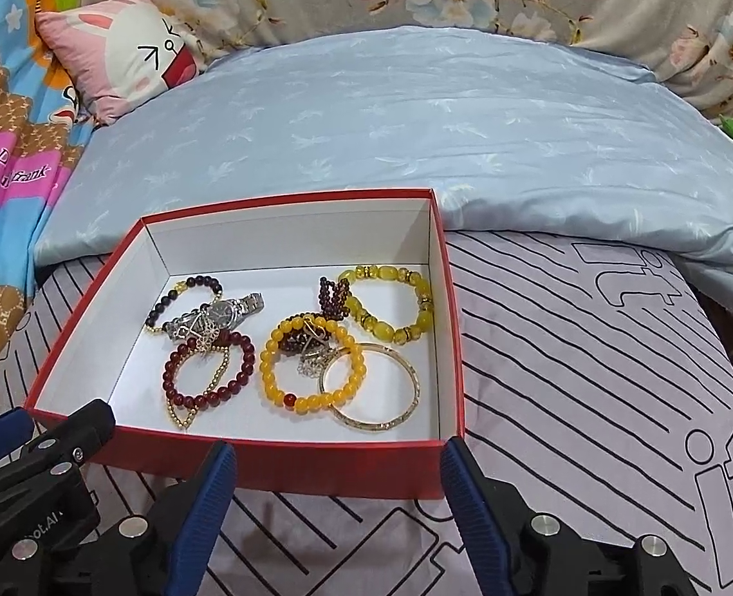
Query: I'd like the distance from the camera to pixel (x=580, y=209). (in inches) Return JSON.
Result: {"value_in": 12.1}
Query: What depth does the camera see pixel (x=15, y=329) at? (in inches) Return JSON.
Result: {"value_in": 11.9}
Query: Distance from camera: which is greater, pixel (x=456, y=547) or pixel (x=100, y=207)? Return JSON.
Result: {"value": "pixel (x=100, y=207)"}
